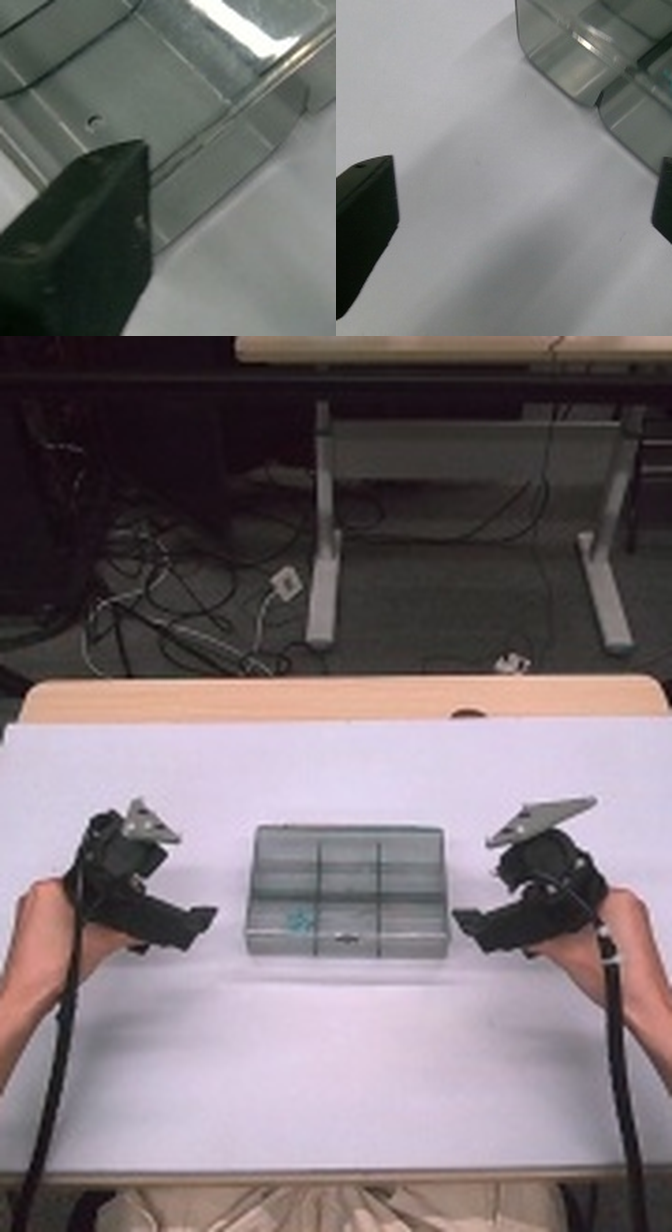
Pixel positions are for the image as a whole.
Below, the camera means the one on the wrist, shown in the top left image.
Of point 135,277 and point 220,7, nearest the camera position is point 135,277.
The distance from the camera to point 229,326 is 156 millimetres.
Point 47,160 and point 220,7 are 67 millimetres apart.
The distance from the camera to point 52,55 is 188 millimetres.
